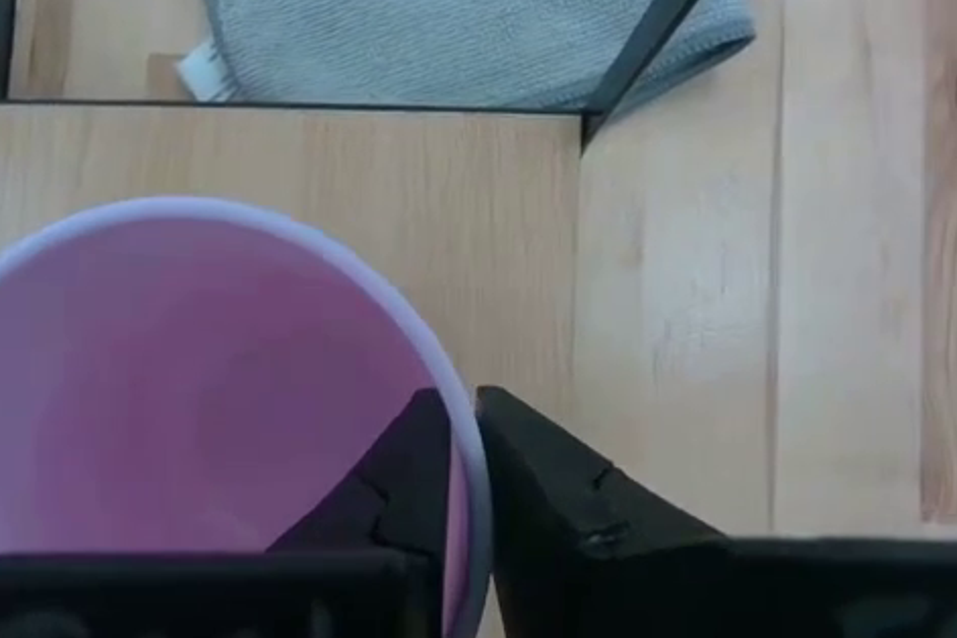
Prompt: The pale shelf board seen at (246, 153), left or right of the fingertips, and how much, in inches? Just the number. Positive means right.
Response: -2.0

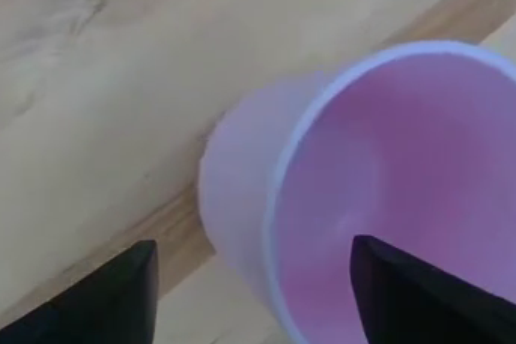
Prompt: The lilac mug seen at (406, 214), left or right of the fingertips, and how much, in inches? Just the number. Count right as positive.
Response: 2.5

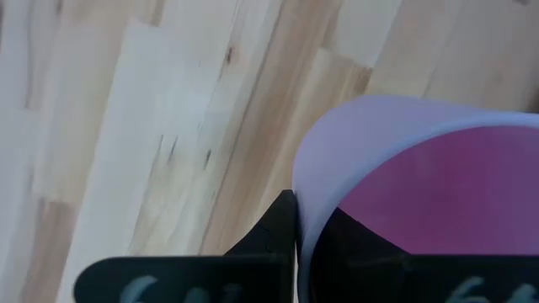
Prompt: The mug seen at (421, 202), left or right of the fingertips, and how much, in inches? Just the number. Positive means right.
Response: 2.5

